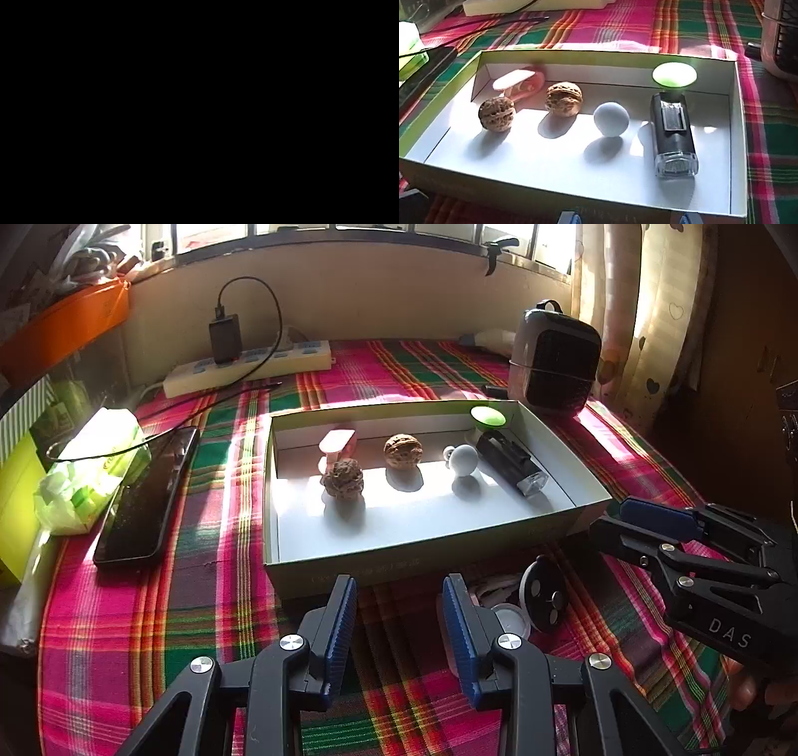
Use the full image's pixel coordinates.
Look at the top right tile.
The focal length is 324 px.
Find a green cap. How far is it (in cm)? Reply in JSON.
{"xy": [674, 76], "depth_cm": 23.9}
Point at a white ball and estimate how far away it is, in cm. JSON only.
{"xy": [610, 118], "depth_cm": 22.7}
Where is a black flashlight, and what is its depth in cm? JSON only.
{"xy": [672, 129], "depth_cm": 20.7}
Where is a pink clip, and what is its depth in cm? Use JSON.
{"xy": [519, 82], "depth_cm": 26.5}
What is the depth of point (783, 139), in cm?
23.0
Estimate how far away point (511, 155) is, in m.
0.23
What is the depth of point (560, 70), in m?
0.29
